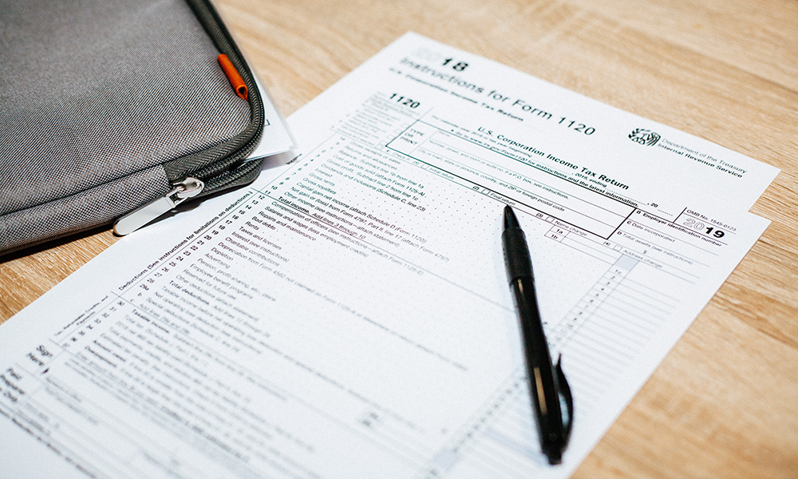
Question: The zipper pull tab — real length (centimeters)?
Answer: About 4.9 cm.

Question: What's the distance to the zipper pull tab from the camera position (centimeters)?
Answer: About 41.2 cm.

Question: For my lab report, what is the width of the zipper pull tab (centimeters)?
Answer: About 0.8 cm.

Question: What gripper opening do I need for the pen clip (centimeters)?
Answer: About 0.5 cm.

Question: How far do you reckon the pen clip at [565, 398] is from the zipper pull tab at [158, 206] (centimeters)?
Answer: About 21.2 cm.

